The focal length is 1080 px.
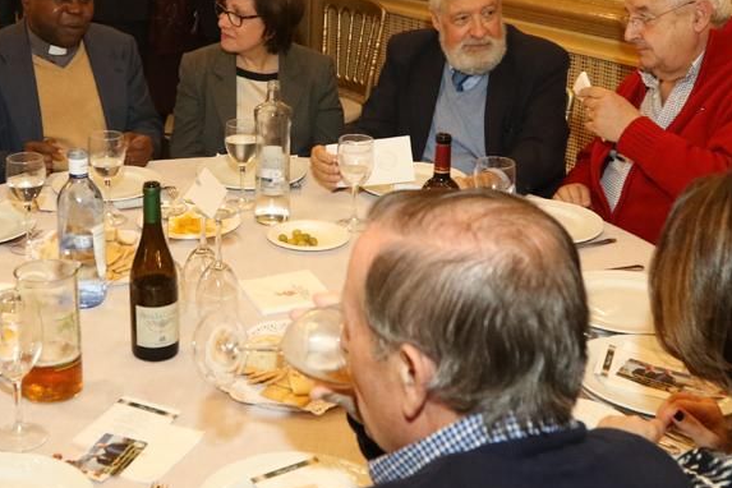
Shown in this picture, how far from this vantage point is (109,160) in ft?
8.08

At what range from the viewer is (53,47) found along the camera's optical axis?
3.31 m

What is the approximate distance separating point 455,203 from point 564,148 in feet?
7.39

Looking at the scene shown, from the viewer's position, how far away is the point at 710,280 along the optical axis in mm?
1412

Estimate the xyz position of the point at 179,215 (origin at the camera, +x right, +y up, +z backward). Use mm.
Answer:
(-425, 65, -2447)

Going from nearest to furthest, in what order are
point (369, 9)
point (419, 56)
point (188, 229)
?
point (188, 229) → point (419, 56) → point (369, 9)

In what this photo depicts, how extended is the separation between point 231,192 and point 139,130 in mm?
891

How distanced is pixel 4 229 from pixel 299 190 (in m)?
0.77

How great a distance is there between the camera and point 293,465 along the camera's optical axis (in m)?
1.57

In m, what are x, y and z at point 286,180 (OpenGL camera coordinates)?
(-0.19, 0.15, -2.55)

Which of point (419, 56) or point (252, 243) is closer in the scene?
point (252, 243)

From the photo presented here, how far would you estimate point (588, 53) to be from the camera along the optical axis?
15.1 feet

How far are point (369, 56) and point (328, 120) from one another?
5.77 feet

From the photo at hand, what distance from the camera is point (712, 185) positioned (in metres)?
1.48

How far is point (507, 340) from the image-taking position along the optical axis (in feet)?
3.71

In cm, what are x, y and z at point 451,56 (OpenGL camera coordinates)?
(26, 57, -330)

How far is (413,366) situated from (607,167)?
7.14ft

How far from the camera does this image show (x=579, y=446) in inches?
44.1

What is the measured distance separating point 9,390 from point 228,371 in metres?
0.37

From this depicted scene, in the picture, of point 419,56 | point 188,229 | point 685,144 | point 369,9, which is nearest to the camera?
point 188,229

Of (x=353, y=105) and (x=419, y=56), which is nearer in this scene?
(x=419, y=56)

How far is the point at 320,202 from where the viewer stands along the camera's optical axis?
106 inches

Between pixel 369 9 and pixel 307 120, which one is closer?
pixel 307 120
